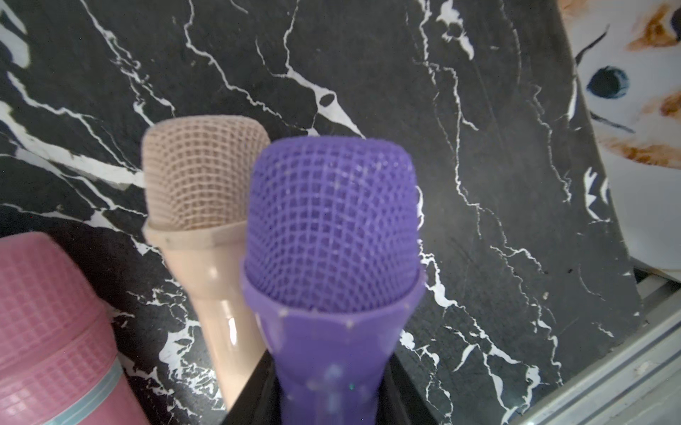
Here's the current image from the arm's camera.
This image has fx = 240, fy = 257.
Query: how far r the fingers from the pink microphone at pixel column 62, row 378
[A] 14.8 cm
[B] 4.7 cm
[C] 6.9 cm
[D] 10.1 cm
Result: D
